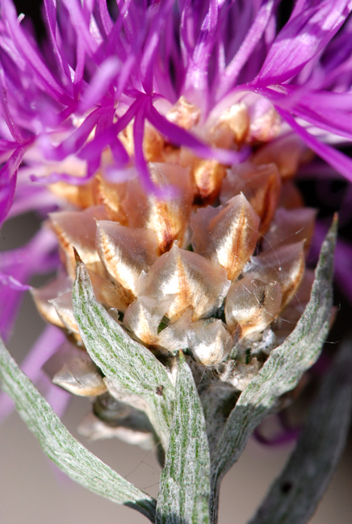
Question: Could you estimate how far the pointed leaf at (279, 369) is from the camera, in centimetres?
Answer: approximately 4.0 cm

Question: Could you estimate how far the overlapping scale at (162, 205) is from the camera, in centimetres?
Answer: approximately 4.2 cm

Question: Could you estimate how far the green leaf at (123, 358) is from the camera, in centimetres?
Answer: approximately 3.9 cm

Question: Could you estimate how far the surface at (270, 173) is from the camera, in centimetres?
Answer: approximately 4.5 cm

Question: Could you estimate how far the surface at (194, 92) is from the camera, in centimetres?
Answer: approximately 4.6 cm

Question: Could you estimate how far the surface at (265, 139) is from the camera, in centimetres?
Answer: approximately 4.8 cm

